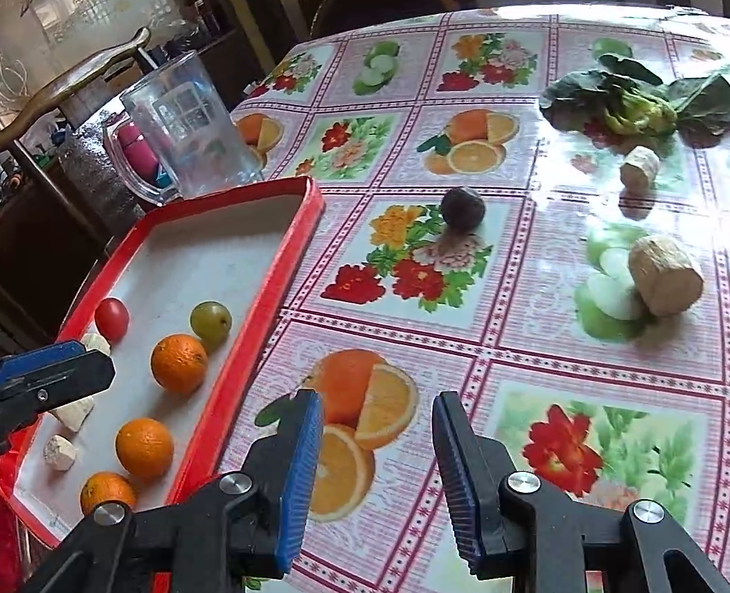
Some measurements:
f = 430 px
Prompt: If I'm looking through this camera, how far away is the point at (657, 75)?
Response: 10.5 in

Prompt: Does the point at (286, 494) lie beyond 6 in of the camera?
Response: no

Prompt: Depth estimate for the point at (125, 9), please.
Response: 43.6 in

Prompt: Along the viewing direction, how far away is the point at (218, 388)?
Response: 8.0 in

